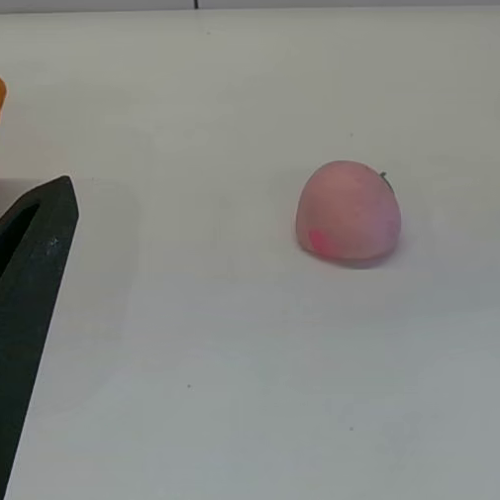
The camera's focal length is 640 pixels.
The peach at pixel (x=348, y=212) is approximately 64 mm in width.
The peach at pixel (x=348, y=212) has a depth from the camera of 378 mm.
